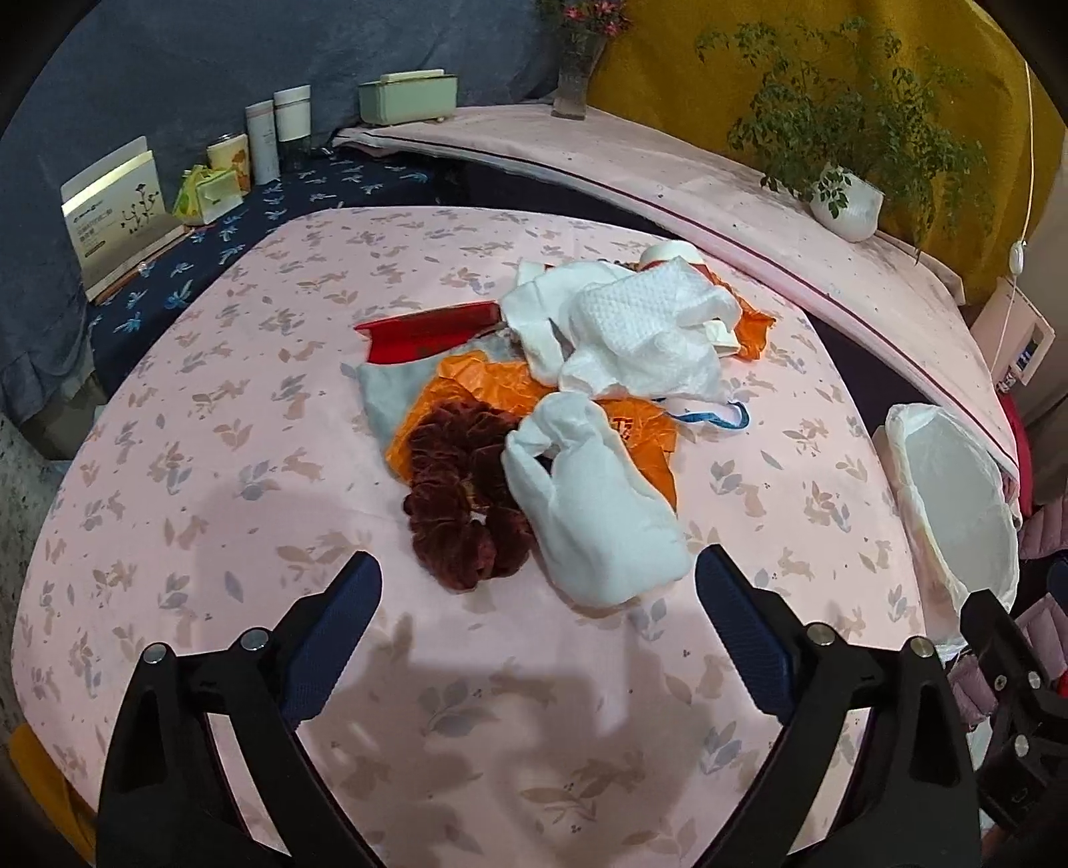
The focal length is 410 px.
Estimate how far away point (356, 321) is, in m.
0.290
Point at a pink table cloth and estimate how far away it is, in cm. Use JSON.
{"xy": [498, 724], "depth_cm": 14.1}
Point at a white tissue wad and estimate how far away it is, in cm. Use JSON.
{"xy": [609, 535], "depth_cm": 15.9}
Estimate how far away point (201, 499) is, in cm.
18.4
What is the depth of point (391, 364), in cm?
24.9
